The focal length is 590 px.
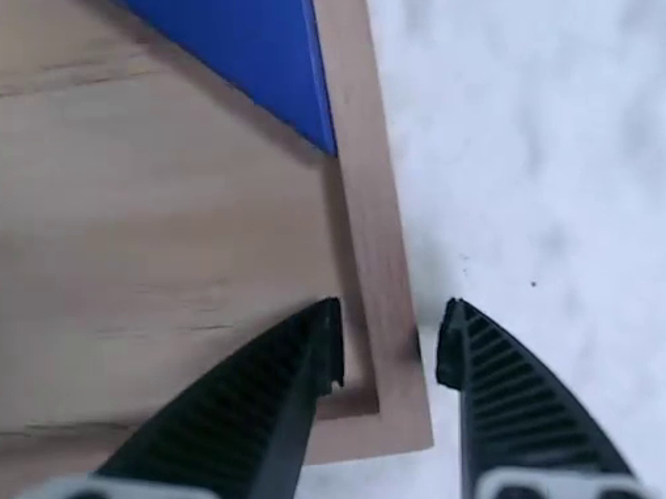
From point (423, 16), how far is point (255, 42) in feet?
0.109

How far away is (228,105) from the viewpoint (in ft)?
0.393

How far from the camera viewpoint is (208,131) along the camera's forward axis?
0.121 metres

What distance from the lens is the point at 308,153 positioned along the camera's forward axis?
0.120 metres

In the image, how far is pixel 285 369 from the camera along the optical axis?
107 millimetres

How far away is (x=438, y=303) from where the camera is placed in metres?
0.127

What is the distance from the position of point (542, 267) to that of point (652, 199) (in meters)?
0.026

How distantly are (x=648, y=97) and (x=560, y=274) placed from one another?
0.131 ft

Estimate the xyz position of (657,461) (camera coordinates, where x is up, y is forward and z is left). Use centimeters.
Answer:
(-4.8, 13.1, -7.3)

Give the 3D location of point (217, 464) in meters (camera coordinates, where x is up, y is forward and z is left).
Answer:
(-0.030, 0.086, 0.016)

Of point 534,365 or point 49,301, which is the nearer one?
point 534,365

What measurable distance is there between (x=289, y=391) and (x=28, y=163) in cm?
7.4

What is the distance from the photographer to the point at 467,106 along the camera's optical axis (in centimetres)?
11.7

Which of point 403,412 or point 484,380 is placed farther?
point 403,412

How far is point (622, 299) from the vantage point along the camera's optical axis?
0.404 ft

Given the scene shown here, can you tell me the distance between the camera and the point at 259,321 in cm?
12.9

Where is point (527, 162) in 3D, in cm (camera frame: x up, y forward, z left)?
(1.8, 11.9, -4.0)

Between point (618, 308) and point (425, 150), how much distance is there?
0.176ft

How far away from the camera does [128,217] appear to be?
12.7cm

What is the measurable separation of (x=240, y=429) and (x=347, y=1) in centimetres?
7.8

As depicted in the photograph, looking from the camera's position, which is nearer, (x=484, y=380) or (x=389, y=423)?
(x=484, y=380)
